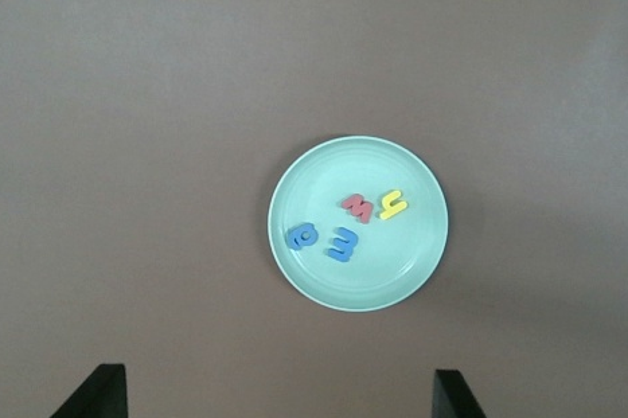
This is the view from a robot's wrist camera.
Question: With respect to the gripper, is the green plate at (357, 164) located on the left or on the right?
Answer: right

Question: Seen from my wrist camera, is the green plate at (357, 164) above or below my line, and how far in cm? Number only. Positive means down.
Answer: -6.2

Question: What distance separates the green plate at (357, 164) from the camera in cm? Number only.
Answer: 58.8

